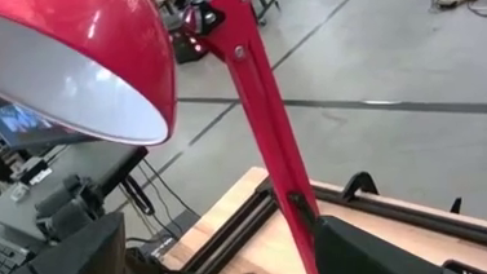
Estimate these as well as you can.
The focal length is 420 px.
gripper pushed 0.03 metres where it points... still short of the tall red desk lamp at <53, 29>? Yes
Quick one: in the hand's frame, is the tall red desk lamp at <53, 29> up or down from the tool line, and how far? Up by 0.048 metres
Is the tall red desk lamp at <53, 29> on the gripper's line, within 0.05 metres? No
